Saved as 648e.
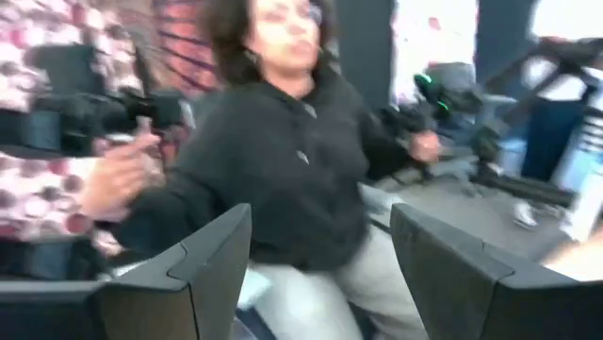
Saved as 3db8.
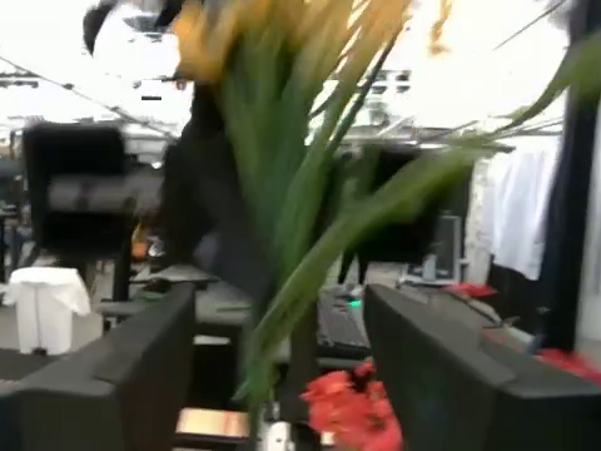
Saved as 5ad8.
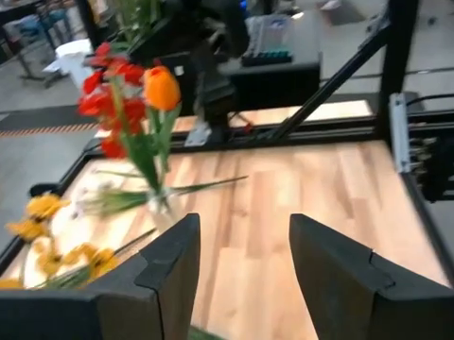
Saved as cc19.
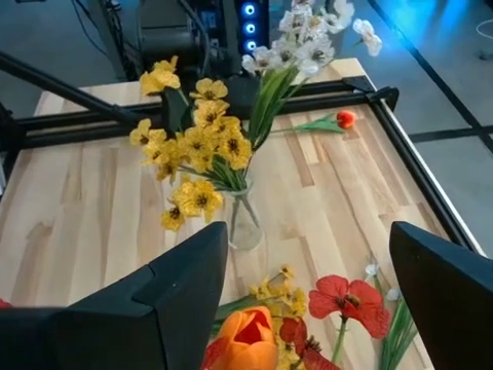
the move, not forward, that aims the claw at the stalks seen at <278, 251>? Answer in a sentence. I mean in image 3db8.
Depth aside, aligning with the stalks seen at <278, 251> needs a move of 0.0 cm left and 0.7 cm up.
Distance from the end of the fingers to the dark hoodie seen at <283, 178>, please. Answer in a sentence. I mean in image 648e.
From the fingertips, the distance to the dark hoodie seen at <283, 178> comes to 37.9 cm.
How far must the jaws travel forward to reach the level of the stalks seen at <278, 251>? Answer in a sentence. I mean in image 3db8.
Depth-wise, along the approach, the stalks seen at <278, 251> lie in front of the fingers by 1.6 cm.
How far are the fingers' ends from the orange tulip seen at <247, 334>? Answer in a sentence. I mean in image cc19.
Measured from the fingertips, the orange tulip seen at <247, 334> is 6.4 cm away.
